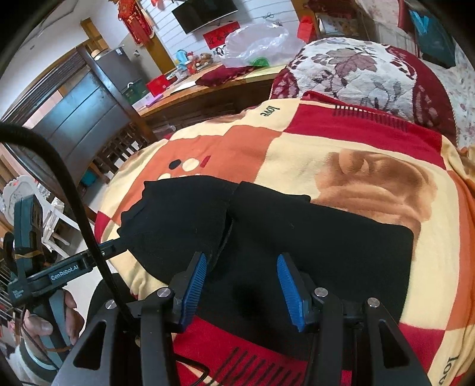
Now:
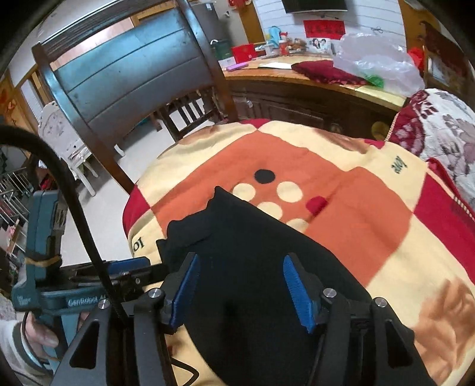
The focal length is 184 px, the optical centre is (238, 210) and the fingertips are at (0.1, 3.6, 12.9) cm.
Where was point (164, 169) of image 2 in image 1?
[113, 191]
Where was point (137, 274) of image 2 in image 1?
[103, 248]
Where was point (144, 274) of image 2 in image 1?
[107, 247]
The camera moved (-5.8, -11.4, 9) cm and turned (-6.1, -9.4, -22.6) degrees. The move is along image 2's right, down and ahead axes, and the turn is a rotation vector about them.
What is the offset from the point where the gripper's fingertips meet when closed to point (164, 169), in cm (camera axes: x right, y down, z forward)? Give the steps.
Same point in image 1: (113, 191)
Lens distortion: too large to triangulate
Depth ≈ 31.8 cm
Right of the camera ≈ -13.9 cm
Down from the camera ≈ -7.7 cm
Offset = (right, down, depth) − fingertips = (-13.9, -7.7, 31.8) − (0.1, 3.6, 12.9) = (-14.0, -11.3, 18.9) cm
If I closed now, would that point be between the fingertips? no
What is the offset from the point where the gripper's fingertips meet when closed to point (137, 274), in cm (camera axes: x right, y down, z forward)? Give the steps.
Same point in image 1: (103, 248)
Lens distortion: too large to triangulate
Depth ≈ 14.6 cm
Right of the camera ≈ -9.5 cm
Down from the camera ≈ 6.0 cm
Offset = (right, down, depth) − fingertips = (-9.5, 6.0, 14.6) − (0.1, 3.6, 12.9) = (-9.6, 2.4, 1.7) cm
If I closed now, would that point be between the fingertips? no
